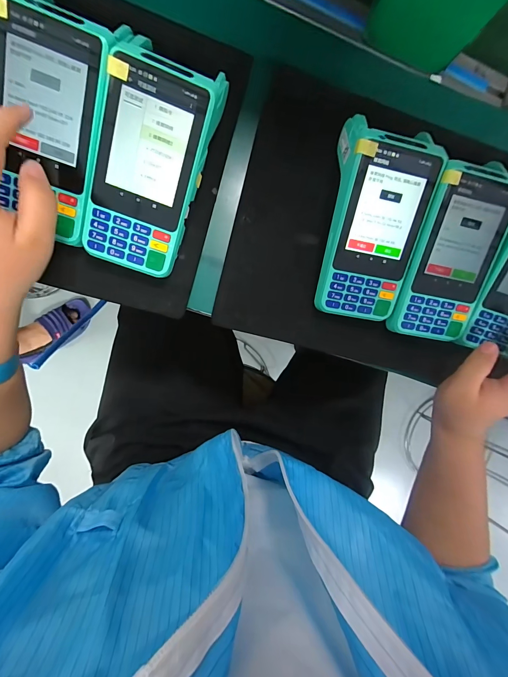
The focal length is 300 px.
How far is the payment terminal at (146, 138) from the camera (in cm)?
24.3
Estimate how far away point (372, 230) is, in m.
0.240
